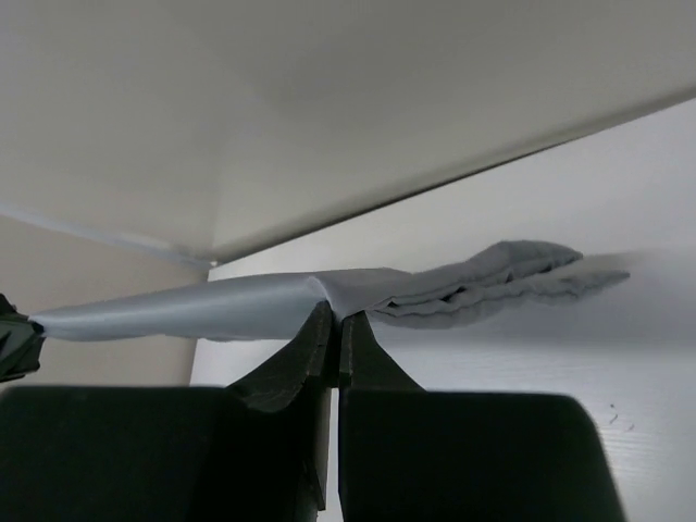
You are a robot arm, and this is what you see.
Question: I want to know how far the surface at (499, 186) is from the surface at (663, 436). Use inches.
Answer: 12.1 inches

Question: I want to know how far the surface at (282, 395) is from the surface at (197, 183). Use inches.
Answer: 23.8 inches

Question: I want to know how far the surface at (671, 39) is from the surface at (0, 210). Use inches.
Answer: 37.6 inches

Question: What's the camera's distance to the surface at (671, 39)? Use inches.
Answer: 13.9 inches

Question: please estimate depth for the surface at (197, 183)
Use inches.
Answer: 24.3 inches

